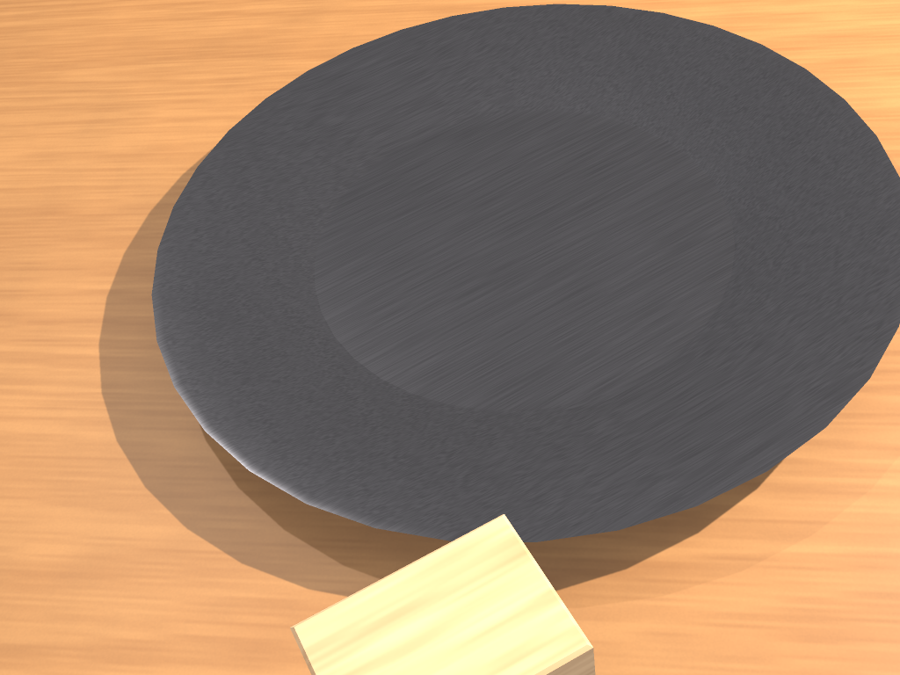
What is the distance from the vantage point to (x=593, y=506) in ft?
0.996

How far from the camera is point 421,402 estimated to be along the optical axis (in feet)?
1.148

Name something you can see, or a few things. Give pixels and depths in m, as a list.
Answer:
- plate [531,272]: 0.382 m

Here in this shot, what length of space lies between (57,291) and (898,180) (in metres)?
0.309

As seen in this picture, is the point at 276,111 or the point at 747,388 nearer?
the point at 747,388

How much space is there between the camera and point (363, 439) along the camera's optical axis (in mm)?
335

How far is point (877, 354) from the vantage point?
323 mm

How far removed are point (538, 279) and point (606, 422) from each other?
0.228 ft

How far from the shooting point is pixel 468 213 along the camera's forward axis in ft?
1.334

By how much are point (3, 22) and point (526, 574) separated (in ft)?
1.469

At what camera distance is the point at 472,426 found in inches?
13.32

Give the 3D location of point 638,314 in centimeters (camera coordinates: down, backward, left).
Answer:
(-0.8, -36.3, -6.3)

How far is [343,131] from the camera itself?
17.28 inches

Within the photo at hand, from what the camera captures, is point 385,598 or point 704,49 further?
point 704,49

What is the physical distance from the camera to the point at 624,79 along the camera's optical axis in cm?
43.8

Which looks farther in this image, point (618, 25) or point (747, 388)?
point (618, 25)

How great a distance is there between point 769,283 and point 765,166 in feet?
0.187

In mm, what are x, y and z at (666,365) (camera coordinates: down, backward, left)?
(9, -347, -70)
